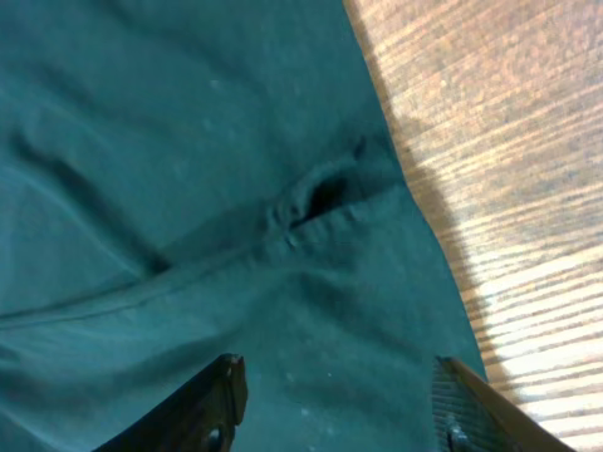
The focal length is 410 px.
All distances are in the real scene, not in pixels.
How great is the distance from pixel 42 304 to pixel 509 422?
0.309 metres

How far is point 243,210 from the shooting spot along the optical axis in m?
0.184

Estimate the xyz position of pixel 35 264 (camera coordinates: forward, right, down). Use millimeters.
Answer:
(280, -172, 25)

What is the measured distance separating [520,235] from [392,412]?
0.093 m

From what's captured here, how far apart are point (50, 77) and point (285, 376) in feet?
0.635

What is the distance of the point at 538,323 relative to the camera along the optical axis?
137 mm

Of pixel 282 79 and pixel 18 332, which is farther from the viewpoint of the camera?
pixel 18 332

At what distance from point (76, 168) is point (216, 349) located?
12.4 cm

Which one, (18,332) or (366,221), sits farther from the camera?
(18,332)

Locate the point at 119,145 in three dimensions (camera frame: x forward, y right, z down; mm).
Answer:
(211, -90, -40)

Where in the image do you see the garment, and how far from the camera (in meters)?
(373, 289), 0.160 meters

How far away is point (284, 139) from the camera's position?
0.543 feet

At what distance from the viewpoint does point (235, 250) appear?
0.626 ft

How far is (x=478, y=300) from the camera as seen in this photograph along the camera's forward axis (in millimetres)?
146

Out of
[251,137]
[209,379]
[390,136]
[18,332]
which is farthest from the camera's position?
[18,332]

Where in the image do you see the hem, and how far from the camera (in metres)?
[331, 195], 0.158 metres

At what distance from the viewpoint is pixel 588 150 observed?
4.60 inches

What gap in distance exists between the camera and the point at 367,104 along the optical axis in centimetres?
14.5

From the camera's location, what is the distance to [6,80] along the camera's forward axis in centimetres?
23.9
